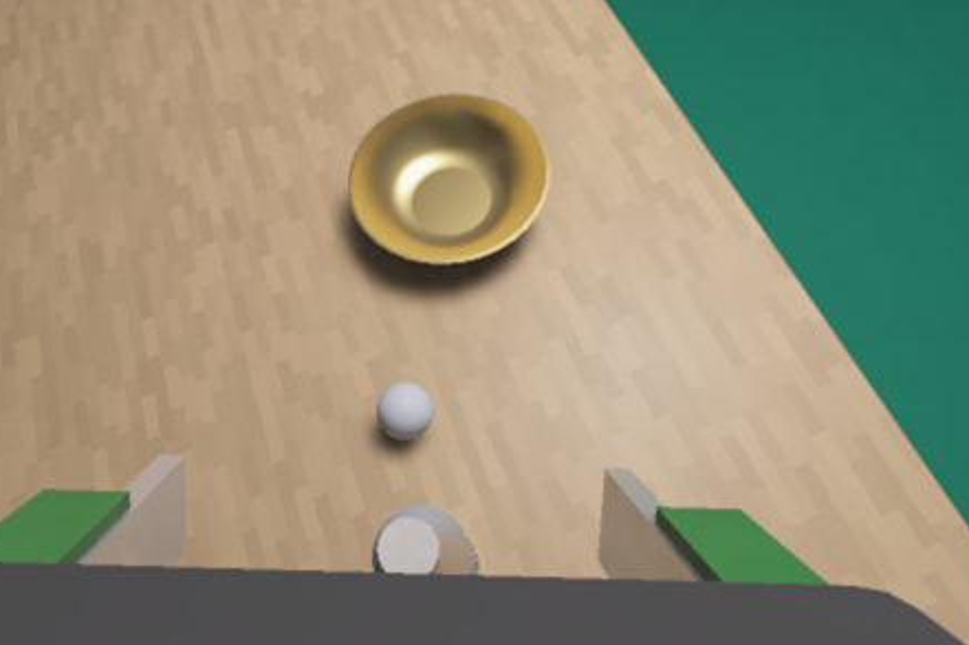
Q: Before approaching the bottle, how far must I move horizontally and vertically to be lined up?
A: About 0.4in right and 3.6in down.
Q: How far does the hand need to go straight ahead to be even with the bottle?
A: About 6.4in along the axis.
Q: How much left-right adjustment before the fingers are lined up with the ball?
A: About 0.1in right, I think.
Q: 5.7in forward along the gripper axis — would that still leave it short of the ball? Return a boolean.
A: True
Q: Would lining up on the point at [617, 278] mean heading right? Return a boolean.
A: True
Q: Say the move that gets the fingers lined up with the point at [558, 287].
A: Move the gripper 5.1in right and 0.5in up.
